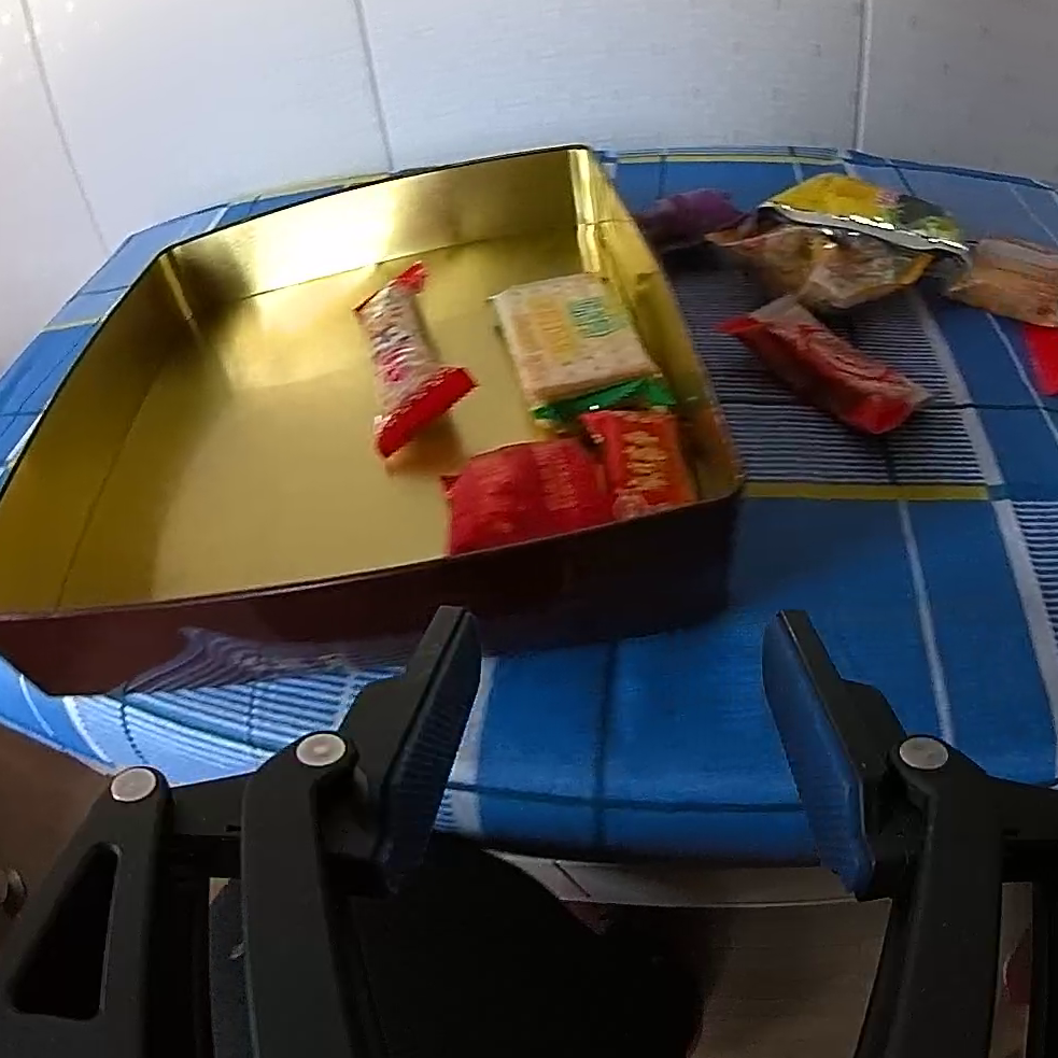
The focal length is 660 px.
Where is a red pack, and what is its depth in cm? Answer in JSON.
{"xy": [531, 491], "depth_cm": 18.0}
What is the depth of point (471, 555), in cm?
14.6
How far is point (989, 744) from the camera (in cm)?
14.9
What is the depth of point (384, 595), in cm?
14.9
